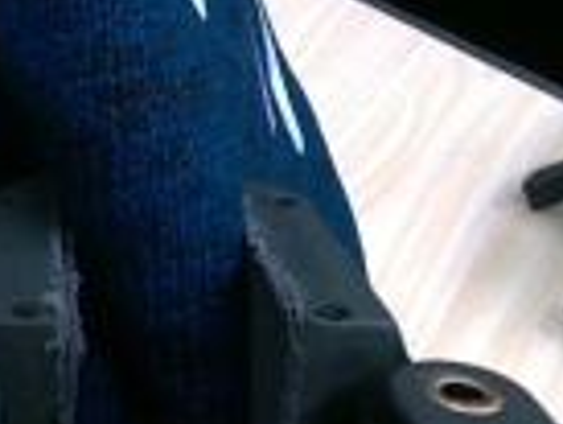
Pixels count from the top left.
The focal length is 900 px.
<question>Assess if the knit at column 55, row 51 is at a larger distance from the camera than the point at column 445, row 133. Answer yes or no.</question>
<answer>no</answer>
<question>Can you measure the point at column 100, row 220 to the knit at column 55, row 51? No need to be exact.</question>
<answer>The distance is about 17 millimetres.</answer>
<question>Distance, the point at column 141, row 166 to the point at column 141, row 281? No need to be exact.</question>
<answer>Around 12 millimetres.</answer>
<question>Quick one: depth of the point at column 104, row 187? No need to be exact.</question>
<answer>Approximately 88 millimetres.</answer>
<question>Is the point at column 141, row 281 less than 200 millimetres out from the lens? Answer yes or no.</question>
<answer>yes</answer>
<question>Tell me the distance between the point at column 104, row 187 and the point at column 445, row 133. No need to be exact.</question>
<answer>Straight line: 497 millimetres.</answer>
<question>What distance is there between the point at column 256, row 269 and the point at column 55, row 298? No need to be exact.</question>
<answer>roughly 22 millimetres</answer>
